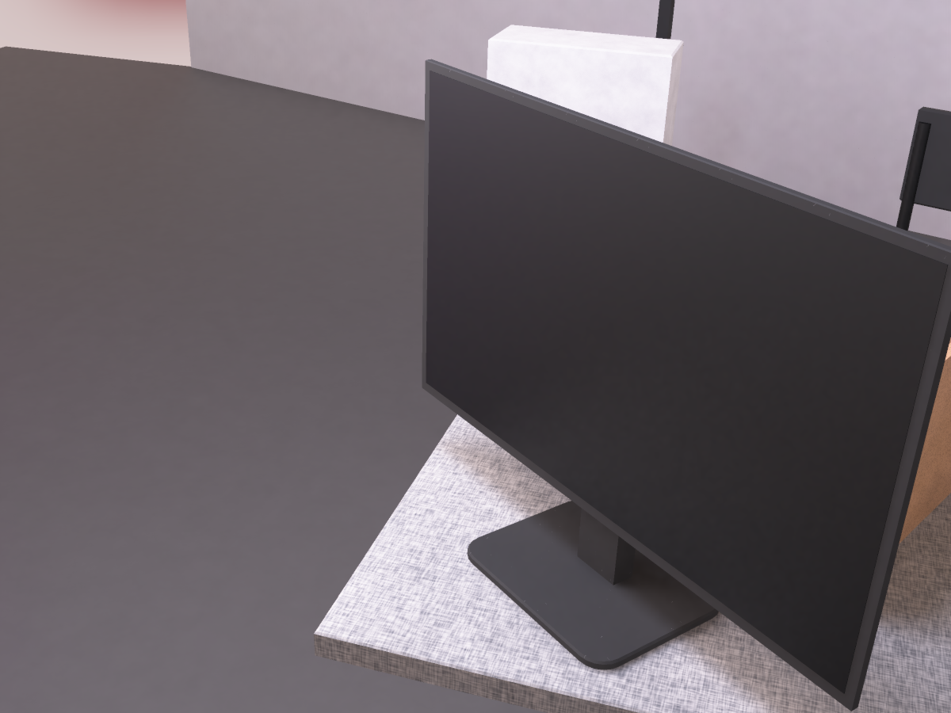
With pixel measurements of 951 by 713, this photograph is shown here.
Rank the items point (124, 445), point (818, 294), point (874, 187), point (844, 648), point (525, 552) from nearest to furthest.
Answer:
point (818, 294) → point (844, 648) → point (525, 552) → point (124, 445) → point (874, 187)

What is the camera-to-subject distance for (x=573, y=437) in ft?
3.53

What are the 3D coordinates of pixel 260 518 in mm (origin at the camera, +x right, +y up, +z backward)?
(-477, -359, -2484)

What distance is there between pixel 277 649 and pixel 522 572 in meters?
1.14

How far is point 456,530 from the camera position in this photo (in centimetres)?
118.7

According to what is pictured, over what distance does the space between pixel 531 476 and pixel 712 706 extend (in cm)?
38.1

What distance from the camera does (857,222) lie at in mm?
748

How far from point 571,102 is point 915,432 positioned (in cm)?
173.5

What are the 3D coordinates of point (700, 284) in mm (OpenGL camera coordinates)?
(178, 57, -883)

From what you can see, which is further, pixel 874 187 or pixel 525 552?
pixel 874 187

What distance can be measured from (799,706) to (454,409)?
0.48 metres

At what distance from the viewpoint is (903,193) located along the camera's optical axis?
2.60 m

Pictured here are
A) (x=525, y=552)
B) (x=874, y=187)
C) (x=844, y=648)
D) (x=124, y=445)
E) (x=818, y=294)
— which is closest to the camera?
(x=818, y=294)

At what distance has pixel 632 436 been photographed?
3.282 ft

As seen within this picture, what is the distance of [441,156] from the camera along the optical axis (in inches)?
45.09

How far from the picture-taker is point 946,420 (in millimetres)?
1165

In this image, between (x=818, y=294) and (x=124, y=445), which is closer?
(x=818, y=294)

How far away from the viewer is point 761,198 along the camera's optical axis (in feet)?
2.66

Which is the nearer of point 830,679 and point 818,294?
point 818,294

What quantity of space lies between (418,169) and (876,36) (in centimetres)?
186.4

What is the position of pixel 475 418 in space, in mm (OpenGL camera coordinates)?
(0, -68, -1217)

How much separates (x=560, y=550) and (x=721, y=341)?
35.5 cm

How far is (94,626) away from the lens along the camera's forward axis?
7.071 feet
